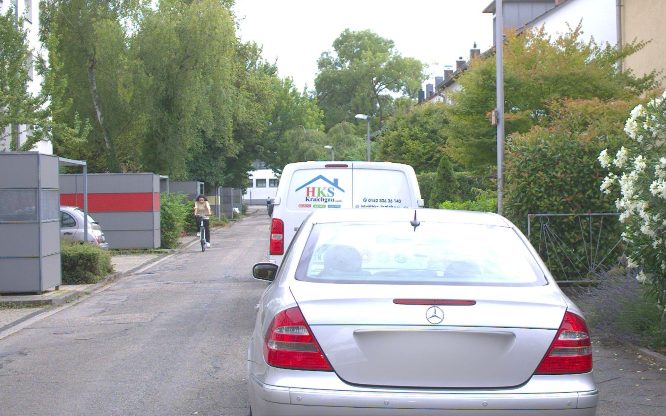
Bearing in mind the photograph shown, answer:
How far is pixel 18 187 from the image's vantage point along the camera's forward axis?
62.1 ft

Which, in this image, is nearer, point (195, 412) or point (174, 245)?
point (195, 412)

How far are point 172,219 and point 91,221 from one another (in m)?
9.55

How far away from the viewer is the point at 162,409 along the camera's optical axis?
857 cm

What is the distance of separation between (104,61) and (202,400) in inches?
1702

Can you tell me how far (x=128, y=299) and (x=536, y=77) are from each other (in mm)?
7303

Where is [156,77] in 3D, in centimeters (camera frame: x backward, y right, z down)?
(-4748, -695, -504)

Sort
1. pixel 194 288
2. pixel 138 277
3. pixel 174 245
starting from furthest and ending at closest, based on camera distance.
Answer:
pixel 174 245 → pixel 138 277 → pixel 194 288

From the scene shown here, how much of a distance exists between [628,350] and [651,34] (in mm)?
13393

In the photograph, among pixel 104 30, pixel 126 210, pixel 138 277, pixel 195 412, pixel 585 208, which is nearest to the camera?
pixel 195 412

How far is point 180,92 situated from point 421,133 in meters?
16.8

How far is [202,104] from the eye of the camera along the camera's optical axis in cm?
4863

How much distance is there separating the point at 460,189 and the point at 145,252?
12.8 metres

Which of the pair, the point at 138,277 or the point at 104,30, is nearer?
the point at 138,277

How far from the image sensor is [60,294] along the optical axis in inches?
748

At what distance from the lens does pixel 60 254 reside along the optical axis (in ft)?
64.0

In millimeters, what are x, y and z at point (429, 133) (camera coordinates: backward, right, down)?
(-35191, 2914, -2051)

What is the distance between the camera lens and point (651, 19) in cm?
2293

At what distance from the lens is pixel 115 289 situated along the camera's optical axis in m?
21.1

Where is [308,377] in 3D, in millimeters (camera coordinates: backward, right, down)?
(-5446, -102, 791)

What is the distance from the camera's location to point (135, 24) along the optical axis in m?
56.2

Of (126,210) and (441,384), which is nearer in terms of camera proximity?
(441,384)

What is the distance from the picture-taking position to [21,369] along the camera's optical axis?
10907mm
